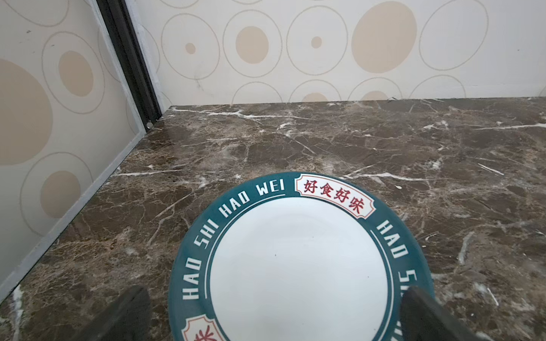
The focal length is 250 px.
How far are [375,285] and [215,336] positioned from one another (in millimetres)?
112

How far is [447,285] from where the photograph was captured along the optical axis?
8.12 inches

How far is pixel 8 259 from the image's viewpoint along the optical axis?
284 mm

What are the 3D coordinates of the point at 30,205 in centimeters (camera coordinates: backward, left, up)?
(-30.4, 28.5, -3.7)

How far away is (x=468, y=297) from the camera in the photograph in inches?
7.81

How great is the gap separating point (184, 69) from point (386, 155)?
14.82 inches

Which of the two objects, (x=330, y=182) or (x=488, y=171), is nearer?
(x=330, y=182)

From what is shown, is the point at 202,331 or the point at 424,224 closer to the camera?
the point at 202,331

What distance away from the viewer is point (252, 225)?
0.763 ft

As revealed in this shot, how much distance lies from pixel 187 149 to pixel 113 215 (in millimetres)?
129

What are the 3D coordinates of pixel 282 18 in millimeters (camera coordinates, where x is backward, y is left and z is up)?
(-410, -16, 236)

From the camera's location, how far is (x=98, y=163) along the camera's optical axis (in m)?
0.40

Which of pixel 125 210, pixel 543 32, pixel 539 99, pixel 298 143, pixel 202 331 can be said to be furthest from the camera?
pixel 539 99

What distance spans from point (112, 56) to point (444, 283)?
1.748 feet

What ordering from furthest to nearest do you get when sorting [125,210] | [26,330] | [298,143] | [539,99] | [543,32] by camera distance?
1. [539,99]
2. [543,32]
3. [298,143]
4. [125,210]
5. [26,330]

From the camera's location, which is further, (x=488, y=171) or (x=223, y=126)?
(x=223, y=126)

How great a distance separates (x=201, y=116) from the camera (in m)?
0.45

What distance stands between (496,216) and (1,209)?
19.96 inches

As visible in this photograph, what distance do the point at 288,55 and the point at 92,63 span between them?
0.31 metres

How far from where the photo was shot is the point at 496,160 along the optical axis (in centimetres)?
31.3

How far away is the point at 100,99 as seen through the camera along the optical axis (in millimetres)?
404

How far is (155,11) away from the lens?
0.41m

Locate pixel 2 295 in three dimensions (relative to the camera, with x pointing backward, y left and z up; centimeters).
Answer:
(-27.5, 28.2, -12.1)
